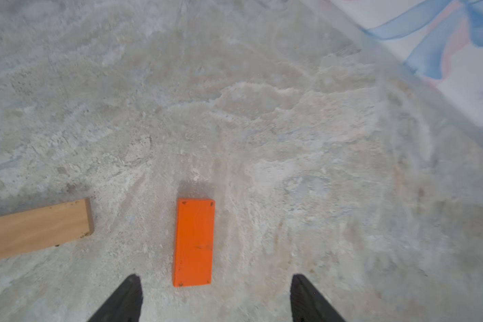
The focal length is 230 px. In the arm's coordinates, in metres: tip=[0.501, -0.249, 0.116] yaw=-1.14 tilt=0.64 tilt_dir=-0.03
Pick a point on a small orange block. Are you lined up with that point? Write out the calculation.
Small orange block: pixel (194, 241)
Where the gripper would land if lowered vertically: (184, 236)
Offset right in the picture ≈ 0.008 m
Offset up in the picture ≈ -0.004 m
Picture right, in the arm's axes = (cos(yaw), sin(yaw)) = (cos(-1.14), sin(-1.14)) = (0.418, -0.909)
Picture up, in the arm's axes = (-sin(yaw), cos(yaw)) = (0.909, 0.418)
Move = offset right × picture right + offset up × picture up = 0.008 × (0.418, -0.909) + (-0.004) × (0.909, 0.418) = (0.000, -0.009) m
Target = tip + move = (0.501, -0.249) + (0.000, -0.009) = (0.501, -0.258) m
Length of the move = √(0.000² + (-0.009)²) = 0.009 m
Lined up (within 0.02 m)? 0.009 < 0.02, so yes
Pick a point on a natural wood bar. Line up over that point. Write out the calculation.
Natural wood bar: pixel (18, 234)
Where the gripper would land if lowered vertically: (184, 236)
Offset right in the picture ≈ -0.104 m
Offset up in the picture ≈ 0.008 m
Picture right, in the arm's axes = (cos(yaw), sin(yaw)) = (cos(-1.14), sin(-1.14)) = (0.418, -0.909)
Picture up, in the arm's axes = (-sin(yaw), cos(yaw)) = (0.909, 0.418)
Move = offset right × picture right + offset up × picture up = -0.104 × (0.418, -0.909) + 0.008 × (0.909, 0.418) = (-0.036, 0.098) m
Target = tip + move = (0.501, -0.249) + (-0.036, 0.098) = (0.465, -0.151) m
Length of the move = √((-0.036)² + 0.098²) = 0.104 m
Lined up already (within 0.02 m)? 0.104 ≥ 0.02, so no
